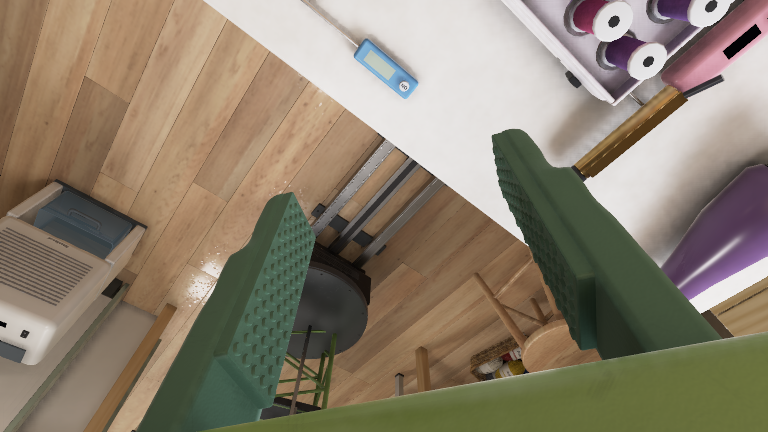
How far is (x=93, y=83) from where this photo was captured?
124.2 cm

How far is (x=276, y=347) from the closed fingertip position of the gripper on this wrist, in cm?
7.2

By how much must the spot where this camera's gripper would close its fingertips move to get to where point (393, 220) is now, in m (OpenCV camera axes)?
(0.031, 0.030, 1.324)

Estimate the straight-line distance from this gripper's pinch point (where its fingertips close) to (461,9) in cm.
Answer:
35.9

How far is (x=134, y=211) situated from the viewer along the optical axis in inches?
59.27

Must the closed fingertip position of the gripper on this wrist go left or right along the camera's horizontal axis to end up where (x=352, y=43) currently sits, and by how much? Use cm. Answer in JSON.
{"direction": "left", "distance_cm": 4.0}

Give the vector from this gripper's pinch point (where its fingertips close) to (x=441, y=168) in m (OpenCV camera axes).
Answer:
(0.073, -0.052, 0.383)

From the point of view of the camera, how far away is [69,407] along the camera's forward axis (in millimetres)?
1398

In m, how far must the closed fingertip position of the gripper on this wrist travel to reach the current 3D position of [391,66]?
0.34

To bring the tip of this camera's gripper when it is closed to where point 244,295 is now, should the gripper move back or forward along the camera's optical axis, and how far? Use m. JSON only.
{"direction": "back", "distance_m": 0.048}

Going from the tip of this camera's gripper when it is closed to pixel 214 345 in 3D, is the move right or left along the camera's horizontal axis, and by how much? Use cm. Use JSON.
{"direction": "left", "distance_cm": 4.1}

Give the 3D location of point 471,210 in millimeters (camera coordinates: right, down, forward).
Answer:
(333, -21, 1484)

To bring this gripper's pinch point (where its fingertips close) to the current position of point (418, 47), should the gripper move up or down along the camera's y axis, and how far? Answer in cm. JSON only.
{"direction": "up", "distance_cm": 18.0}

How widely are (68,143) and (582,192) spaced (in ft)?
5.65

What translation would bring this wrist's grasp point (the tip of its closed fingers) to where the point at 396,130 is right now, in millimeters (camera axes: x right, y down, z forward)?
(12, -97, 354)

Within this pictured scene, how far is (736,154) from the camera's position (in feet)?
1.68

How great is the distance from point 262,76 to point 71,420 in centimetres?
137.6

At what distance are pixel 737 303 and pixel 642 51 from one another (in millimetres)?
955

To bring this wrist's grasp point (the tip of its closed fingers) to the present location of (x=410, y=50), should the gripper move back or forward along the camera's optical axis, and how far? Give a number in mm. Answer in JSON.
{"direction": "forward", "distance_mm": 301}

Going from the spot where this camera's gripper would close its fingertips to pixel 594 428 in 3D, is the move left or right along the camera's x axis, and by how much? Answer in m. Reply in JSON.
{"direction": "right", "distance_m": 0.016}
